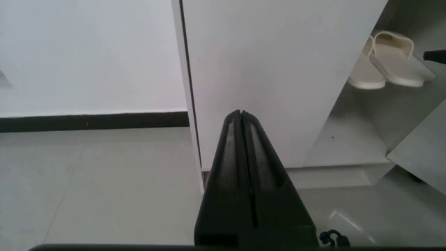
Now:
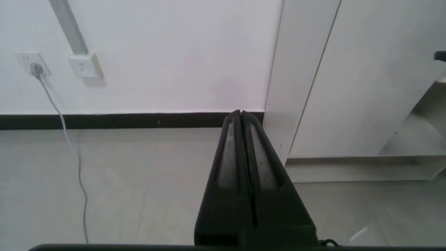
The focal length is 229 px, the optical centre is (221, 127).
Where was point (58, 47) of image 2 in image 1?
out of view
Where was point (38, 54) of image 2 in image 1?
out of view
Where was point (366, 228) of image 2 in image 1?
hidden
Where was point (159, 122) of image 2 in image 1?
[85, 124]
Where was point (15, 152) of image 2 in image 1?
out of view
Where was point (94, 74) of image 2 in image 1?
out of view
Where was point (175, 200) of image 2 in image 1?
[89, 214]
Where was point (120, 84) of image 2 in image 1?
[28, 84]
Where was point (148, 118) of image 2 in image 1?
[72, 120]
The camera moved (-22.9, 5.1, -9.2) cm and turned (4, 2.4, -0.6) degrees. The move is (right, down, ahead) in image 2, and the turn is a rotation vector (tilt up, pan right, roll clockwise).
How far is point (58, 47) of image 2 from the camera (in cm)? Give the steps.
Same point in image 1: out of view, so can't triangulate
Depth by eye ≈ 58.8 cm
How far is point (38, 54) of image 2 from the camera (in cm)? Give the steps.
Same point in image 1: out of view, so can't triangulate
Depth by eye ≈ 59.6 cm
